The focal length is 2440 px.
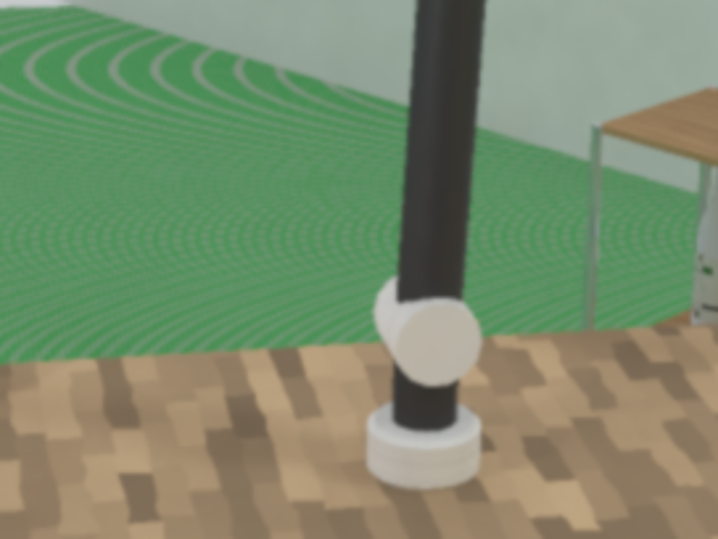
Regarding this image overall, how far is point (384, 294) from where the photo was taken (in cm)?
152.1

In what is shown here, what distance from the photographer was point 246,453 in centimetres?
156.4

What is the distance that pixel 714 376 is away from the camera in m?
1.69

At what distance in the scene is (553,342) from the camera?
1.74 m

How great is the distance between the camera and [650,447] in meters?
1.58

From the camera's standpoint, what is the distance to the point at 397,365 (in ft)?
4.95

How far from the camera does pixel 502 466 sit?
1551 mm
